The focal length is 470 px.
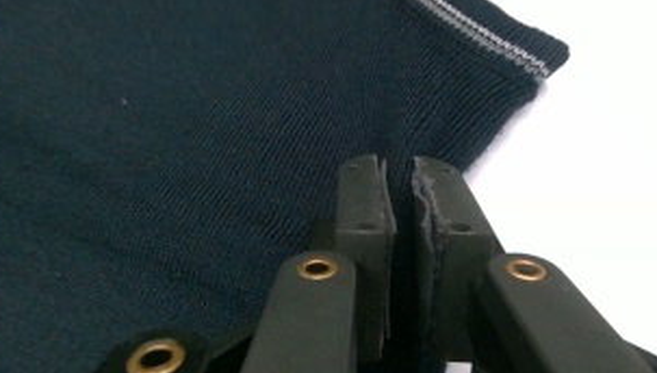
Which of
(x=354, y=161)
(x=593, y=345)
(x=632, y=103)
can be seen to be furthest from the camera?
(x=632, y=103)

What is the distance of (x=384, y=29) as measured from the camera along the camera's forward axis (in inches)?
6.73

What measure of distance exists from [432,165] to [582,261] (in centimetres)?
5.4

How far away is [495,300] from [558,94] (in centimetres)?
11.5

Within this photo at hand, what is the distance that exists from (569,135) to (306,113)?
8.6 centimetres

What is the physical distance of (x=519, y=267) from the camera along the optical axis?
7.1 cm

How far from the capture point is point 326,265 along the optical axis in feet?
0.243

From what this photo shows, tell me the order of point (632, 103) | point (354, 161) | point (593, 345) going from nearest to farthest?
point (593, 345)
point (354, 161)
point (632, 103)

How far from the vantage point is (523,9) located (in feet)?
0.591

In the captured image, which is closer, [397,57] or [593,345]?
[593,345]

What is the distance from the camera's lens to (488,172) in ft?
0.447

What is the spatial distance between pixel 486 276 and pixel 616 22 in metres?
0.155

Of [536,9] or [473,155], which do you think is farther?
[536,9]

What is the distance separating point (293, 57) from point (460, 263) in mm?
115

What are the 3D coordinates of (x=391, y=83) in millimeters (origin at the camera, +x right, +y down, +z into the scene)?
(22, -35, 159)

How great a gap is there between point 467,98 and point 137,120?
0.359ft

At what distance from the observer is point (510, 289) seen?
66 millimetres

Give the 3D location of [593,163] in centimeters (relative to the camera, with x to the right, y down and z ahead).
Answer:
(8.2, -0.7, 14.1)

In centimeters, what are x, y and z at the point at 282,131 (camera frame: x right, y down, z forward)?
(-1.4, -1.8, 15.3)

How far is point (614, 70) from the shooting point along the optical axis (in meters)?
0.161

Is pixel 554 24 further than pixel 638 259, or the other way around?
pixel 554 24

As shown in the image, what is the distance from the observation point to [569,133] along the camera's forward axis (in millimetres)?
147

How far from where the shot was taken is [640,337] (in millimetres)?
114
